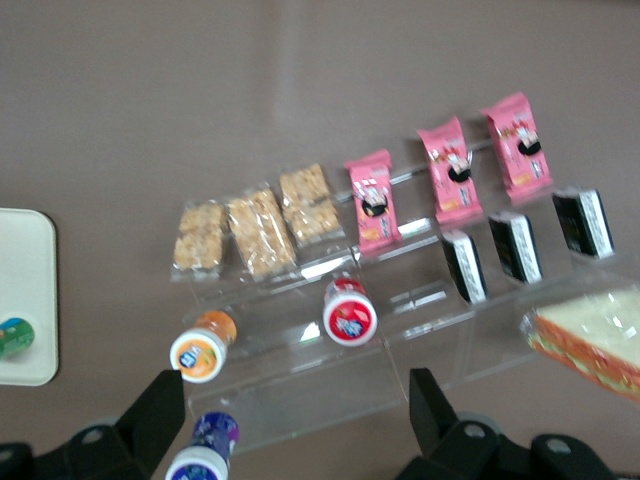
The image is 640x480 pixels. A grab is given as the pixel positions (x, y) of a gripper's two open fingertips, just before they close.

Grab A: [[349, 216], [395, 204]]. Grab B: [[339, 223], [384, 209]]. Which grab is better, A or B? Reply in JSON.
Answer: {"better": "A", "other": "finger_hits_object"}

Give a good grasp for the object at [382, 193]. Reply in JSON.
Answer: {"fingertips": [[346, 209], [397, 201]]}

